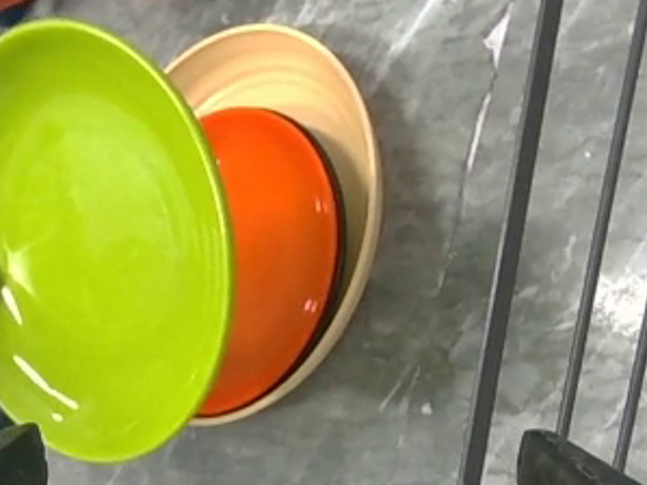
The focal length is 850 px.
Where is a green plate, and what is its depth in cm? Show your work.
Location: (70, 169)
Endpoints: (20, 26), (147, 451)
Size in pixels = sqrt((147 - 20)**2 + (451 - 26)**2) = 444 px
Physical size ~ 14.8 cm
Distance from the camera = focal length * physical size / size in pixels = 850 * 14.8 / 444 = 28.3 cm
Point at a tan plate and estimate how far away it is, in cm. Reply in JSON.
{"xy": [258, 66], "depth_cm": 43.0}
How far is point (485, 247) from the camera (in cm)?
35.3
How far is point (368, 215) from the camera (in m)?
0.355
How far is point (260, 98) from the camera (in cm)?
43.3
